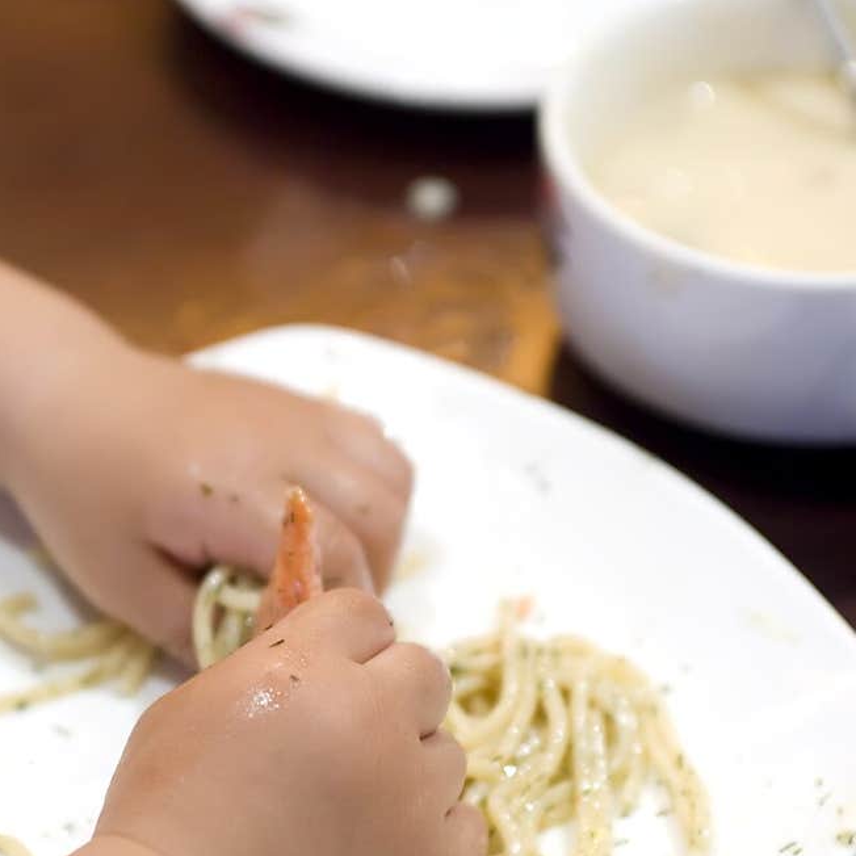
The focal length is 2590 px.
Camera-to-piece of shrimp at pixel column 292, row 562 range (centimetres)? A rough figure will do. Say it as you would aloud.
Forty-nine centimetres
